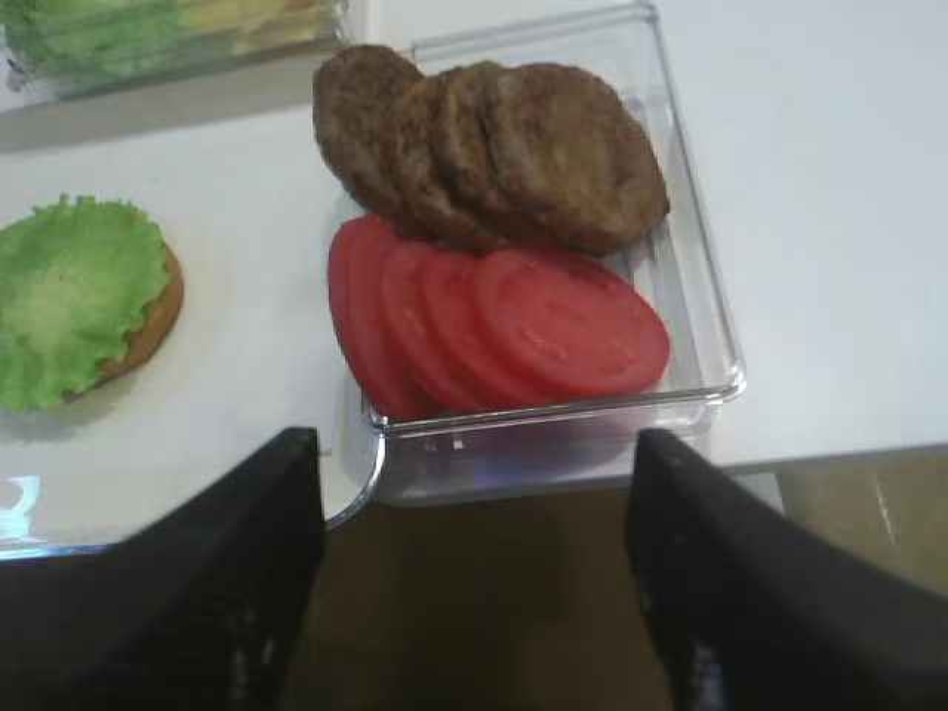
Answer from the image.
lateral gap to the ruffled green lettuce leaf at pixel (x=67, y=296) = Left 0.192m.
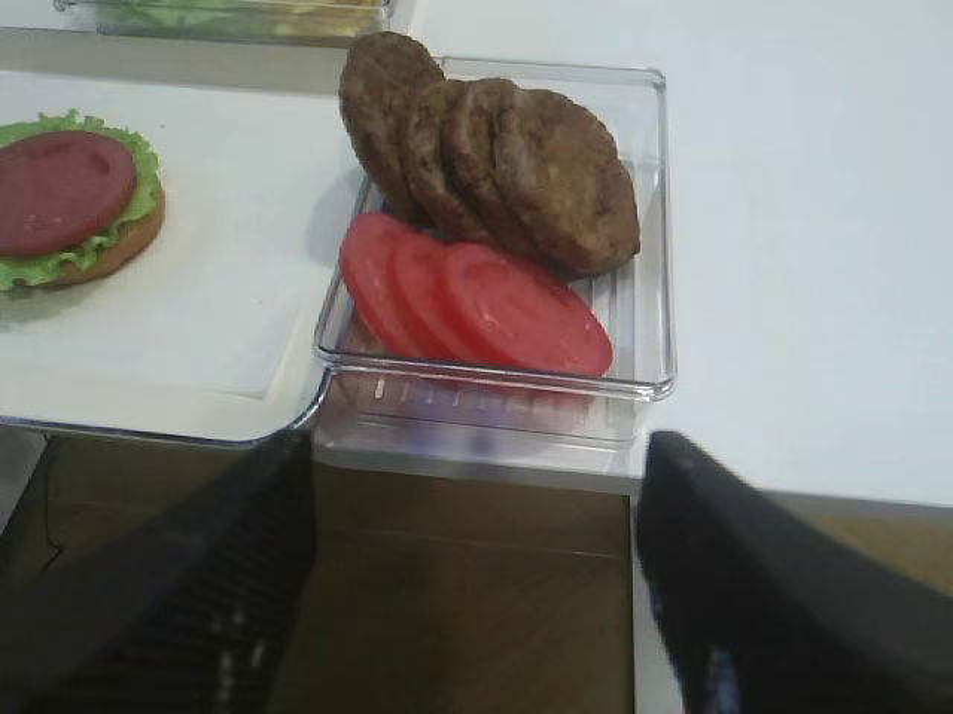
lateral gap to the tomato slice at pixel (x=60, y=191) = Left 0.191m.
